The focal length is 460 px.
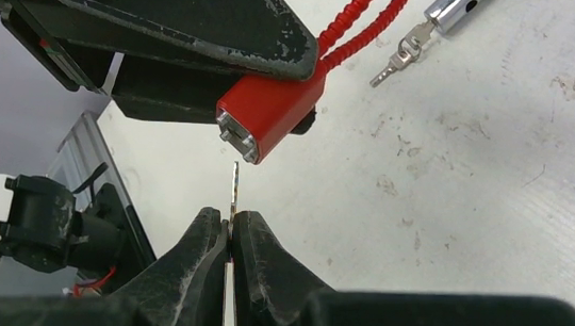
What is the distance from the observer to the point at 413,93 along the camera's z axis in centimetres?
38.2

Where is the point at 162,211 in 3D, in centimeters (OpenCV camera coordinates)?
(-14.6, 5.6, 52.4)

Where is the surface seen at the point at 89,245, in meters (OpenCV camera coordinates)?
(-0.219, 0.092, 0.491)

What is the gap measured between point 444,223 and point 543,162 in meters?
0.071

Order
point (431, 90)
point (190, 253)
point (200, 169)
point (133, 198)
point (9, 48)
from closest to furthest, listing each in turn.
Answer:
1. point (190, 253)
2. point (431, 90)
3. point (200, 169)
4. point (133, 198)
5. point (9, 48)

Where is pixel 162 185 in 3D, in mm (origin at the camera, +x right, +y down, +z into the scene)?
(-150, 27, 541)

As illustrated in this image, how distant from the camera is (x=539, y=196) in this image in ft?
0.989

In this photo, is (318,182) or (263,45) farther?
(318,182)

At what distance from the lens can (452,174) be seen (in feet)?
1.112

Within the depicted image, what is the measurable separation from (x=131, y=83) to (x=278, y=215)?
263mm

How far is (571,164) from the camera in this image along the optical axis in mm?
297

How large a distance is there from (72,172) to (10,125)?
0.126 metres

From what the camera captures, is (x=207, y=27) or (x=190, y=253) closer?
(x=190, y=253)

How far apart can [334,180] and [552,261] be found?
166mm

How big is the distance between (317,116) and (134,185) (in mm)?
275

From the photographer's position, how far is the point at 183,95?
169mm

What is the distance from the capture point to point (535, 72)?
1.083 feet

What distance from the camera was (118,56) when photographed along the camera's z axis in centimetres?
17.4

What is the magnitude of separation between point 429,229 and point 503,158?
67mm

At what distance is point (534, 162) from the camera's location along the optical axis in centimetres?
31.0

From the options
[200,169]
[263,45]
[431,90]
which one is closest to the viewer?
[263,45]

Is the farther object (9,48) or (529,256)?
(9,48)

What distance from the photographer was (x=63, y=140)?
743mm
